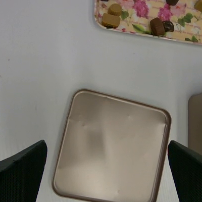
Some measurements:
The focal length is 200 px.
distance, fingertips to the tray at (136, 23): 30.8 cm
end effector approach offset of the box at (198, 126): 13.7 cm
